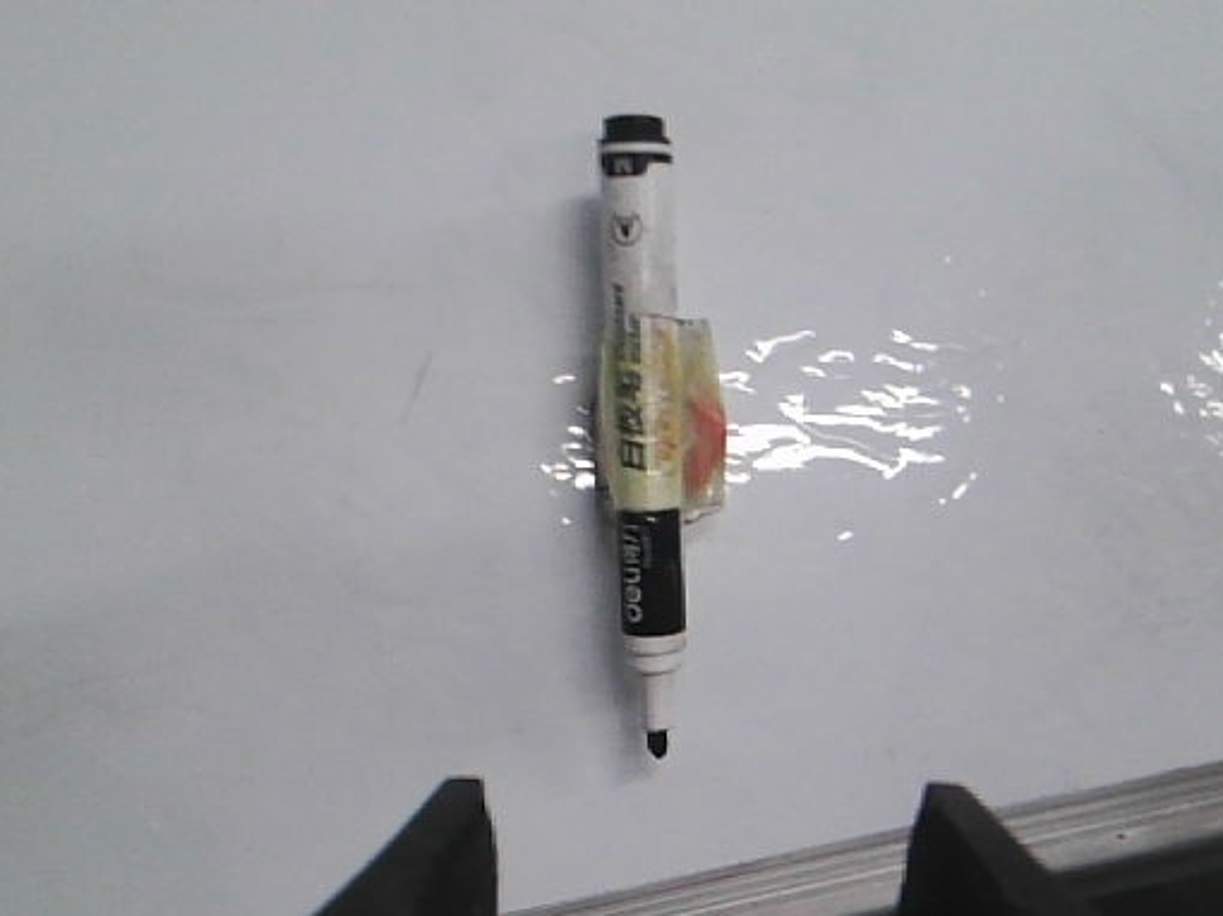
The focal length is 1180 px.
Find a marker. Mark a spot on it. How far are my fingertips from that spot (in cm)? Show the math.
Where the fingertips would meet: pixel (697, 863), depth ≈ 11.6 cm
Marker: pixel (639, 406), depth ≈ 24.5 cm
Forward = object depth - fingertip depth = 24.5 - 11.6 = 12.9 cm
Right of the fingertips ≈ -1.3 cm
Down from the fingertips ≈ -5.8 cm
Straight-line distance = √(forward² + right² + down²) = √(12.9² + (-1.3)² + (-5.8)²) = 14.2 cm
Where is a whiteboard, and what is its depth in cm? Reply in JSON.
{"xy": [1080, 298], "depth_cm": 28.6}
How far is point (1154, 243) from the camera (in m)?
0.288
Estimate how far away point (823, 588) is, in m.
0.284
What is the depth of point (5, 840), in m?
0.259
